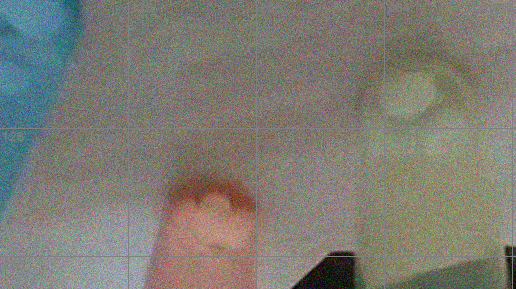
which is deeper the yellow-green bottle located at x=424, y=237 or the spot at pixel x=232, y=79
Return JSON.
{"result": "spot at pixel x=232, y=79"}
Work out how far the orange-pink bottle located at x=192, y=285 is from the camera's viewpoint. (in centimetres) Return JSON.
{"result_cm": 13.9}
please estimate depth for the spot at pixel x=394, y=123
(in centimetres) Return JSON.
{"result_cm": 11.0}
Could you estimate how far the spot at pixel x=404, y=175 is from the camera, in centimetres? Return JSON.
{"result_cm": 10.0}
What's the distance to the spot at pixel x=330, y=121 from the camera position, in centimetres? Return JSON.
{"result_cm": 13.0}
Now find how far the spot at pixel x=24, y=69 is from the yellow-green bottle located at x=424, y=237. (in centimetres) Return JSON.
{"result_cm": 7.0}
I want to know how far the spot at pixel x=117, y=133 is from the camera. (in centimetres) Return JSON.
{"result_cm": 13.7}
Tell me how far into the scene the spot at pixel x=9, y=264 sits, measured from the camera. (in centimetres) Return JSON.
{"result_cm": 17.1}
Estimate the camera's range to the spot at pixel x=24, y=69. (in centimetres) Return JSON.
{"result_cm": 11.4}
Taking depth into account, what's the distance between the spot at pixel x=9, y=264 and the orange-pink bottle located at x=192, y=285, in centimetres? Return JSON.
{"result_cm": 5.7}
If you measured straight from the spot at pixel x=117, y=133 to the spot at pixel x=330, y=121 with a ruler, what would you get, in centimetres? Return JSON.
{"result_cm": 4.3}
